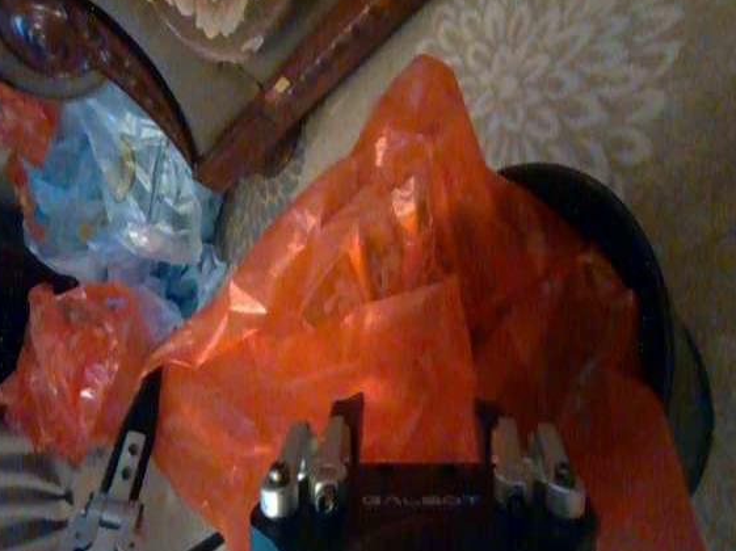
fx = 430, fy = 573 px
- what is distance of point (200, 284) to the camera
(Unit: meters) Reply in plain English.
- Roughly 1.128 m.
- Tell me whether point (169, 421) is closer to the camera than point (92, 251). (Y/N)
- Y
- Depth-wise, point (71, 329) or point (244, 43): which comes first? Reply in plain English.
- Looks like point (244, 43).
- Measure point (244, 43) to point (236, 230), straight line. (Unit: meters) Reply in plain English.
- Around 0.518 m, point to point.
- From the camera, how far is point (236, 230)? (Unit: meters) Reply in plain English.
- Its depth is about 1.117 m.
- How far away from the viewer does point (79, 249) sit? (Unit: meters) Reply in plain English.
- Roughly 1.105 m from the viewpoint.
